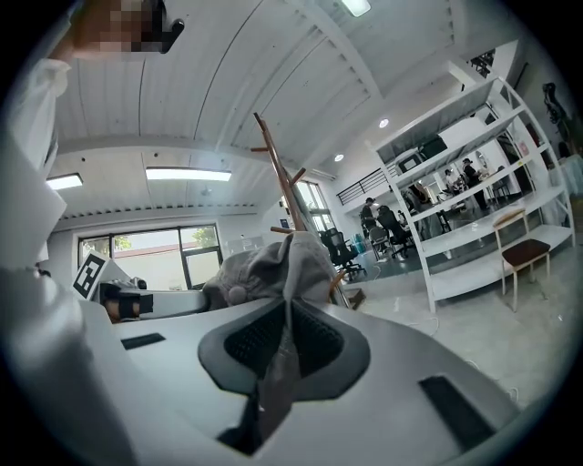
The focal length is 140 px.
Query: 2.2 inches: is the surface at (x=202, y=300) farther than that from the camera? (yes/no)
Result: Yes.
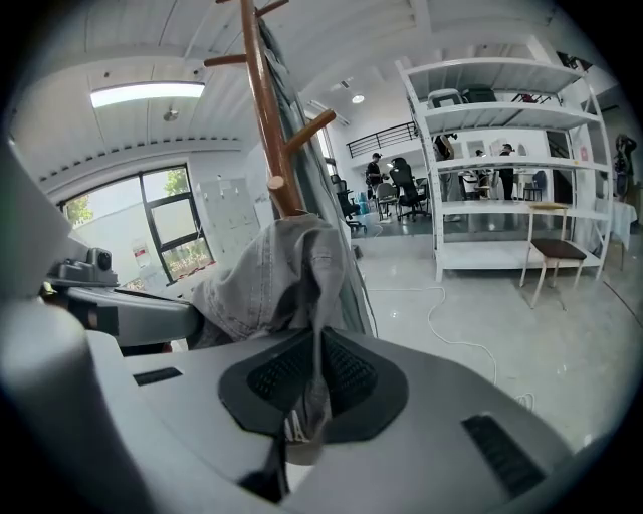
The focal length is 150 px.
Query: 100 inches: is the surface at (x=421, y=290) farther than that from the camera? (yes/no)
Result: No.
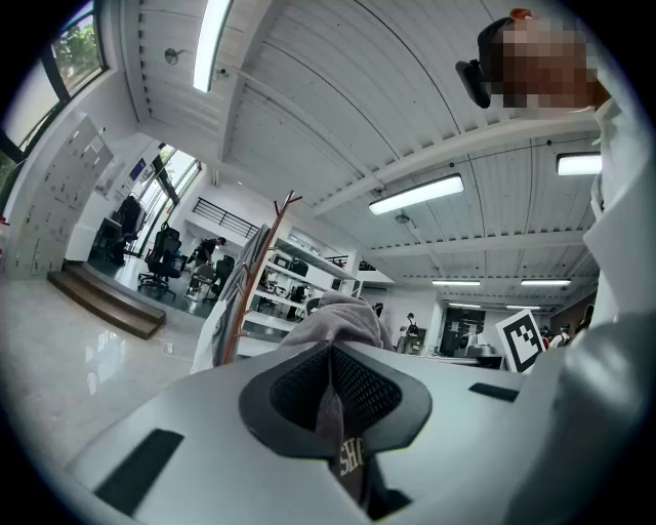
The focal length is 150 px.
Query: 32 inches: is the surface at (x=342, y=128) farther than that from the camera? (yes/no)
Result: Yes.
